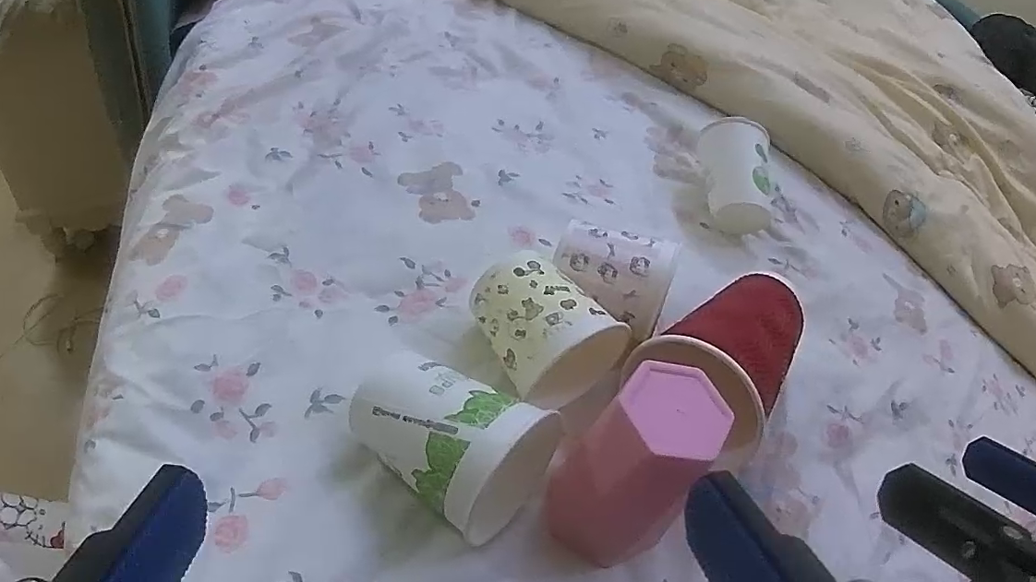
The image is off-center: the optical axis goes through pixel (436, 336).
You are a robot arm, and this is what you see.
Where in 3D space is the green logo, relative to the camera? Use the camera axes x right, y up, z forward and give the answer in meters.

(0.262, 0.109, 0.405)

